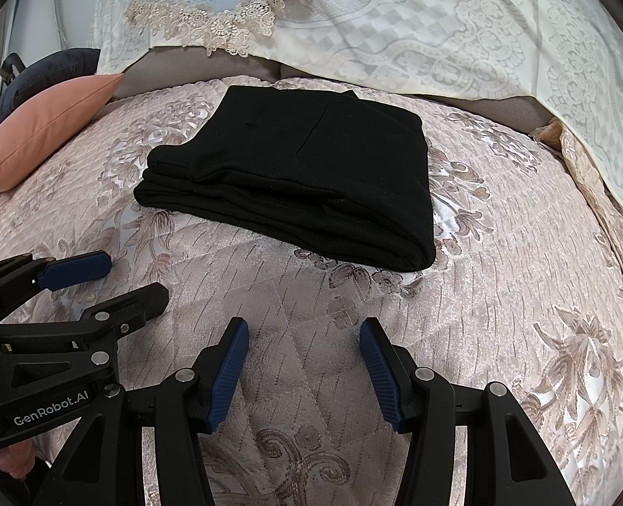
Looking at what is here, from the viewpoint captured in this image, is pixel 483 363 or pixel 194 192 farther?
pixel 194 192

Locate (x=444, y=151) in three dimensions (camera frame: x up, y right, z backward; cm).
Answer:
(10.2, 13.4, -22.5)

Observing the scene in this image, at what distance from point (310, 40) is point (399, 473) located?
538mm

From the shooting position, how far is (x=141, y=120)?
0.34 metres

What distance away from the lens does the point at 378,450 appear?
8.1cm

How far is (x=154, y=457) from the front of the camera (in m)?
0.07

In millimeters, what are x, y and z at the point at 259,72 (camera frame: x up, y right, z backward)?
(375, -105, -439)

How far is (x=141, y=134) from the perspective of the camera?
0.30m

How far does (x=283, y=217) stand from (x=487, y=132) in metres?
0.33

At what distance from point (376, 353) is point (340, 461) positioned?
49mm

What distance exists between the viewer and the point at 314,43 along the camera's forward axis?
0.35 m

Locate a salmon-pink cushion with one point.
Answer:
[49, 130]

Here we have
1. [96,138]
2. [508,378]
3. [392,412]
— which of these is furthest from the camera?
[96,138]

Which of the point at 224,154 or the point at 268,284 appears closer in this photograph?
the point at 268,284

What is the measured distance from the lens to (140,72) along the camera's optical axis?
1.462 feet

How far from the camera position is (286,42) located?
363mm

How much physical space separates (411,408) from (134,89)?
82.8cm

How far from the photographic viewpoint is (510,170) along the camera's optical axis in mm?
213
